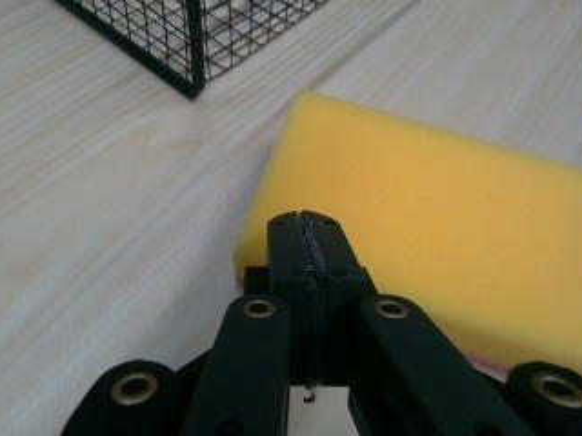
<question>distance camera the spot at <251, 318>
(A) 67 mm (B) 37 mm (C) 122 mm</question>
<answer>(A) 67 mm</answer>
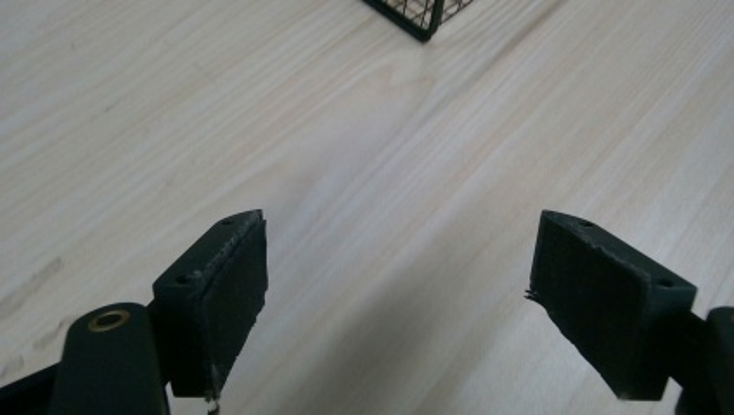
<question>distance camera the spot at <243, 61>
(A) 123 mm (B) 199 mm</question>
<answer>(B) 199 mm</answer>
